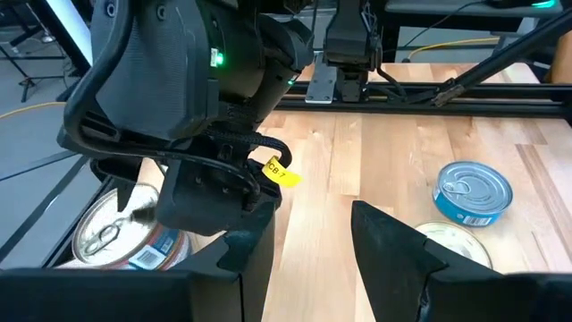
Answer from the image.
How far is the round silver-lidded tin at pixel (453, 237) laterally from where the fingertips are, in mm? Answer in JSON. Count right as positive. -> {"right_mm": 170}
How far above or below the gripper's pointing line does the round silver-lidded tin at pixel (453, 237) sit in the in-hand camera, in mm? Answer in JSON. Positive means up. -> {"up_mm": -128}
How far away along the pointing direction is the blue tin at pixel (474, 190) from the gripper fingertips, in mm? Answer in JSON. -> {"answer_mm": 236}
Sideways, where's the blue tin at pixel (474, 190) compared to the fingertips, in mm? Answer in JSON. Positive means right. -> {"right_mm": 225}
Along the approach direction, how far is the round silver-lidded tin at pixel (453, 237) past the fingertips, in mm? Answer in JSON. -> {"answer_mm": 172}
